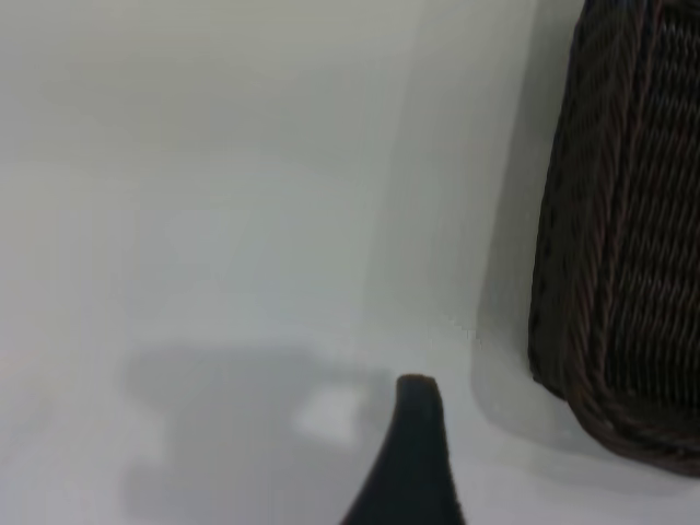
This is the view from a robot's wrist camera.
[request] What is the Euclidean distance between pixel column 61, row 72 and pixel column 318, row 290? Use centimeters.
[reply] Just about 18.8 cm.
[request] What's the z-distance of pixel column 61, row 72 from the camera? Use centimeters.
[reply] It's roughly 37.8 cm from the lens.
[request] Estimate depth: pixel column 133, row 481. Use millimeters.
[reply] Close to 347 mm.
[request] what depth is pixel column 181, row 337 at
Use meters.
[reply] Pixel column 181, row 337 sits about 0.362 m away.
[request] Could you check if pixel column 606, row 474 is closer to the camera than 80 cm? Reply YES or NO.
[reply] YES
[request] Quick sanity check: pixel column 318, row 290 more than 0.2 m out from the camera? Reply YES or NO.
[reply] YES
